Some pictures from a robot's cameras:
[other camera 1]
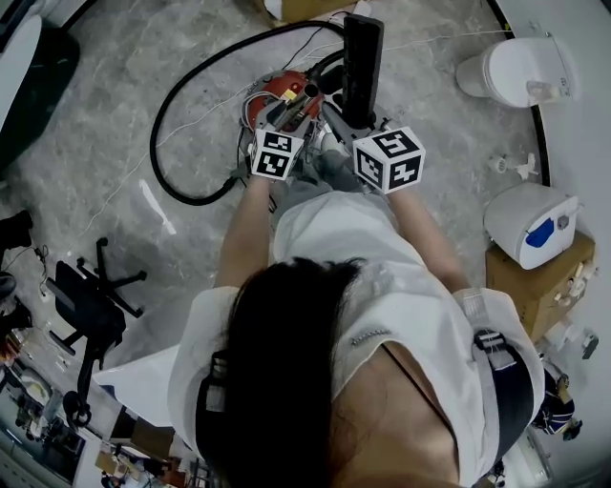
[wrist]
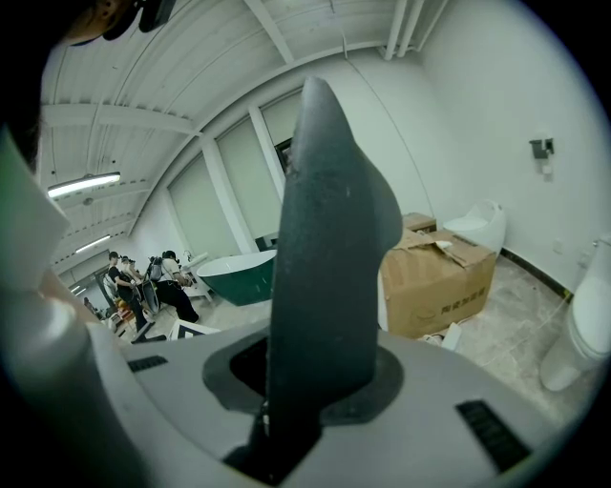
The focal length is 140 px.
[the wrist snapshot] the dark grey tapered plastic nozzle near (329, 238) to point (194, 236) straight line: 3.42 m.
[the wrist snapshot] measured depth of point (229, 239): 2.31 m.
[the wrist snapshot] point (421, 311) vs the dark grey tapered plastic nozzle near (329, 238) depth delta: 0.56 m.
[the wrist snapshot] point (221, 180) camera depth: 1.87 m.
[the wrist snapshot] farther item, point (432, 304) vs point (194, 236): Point (194, 236).
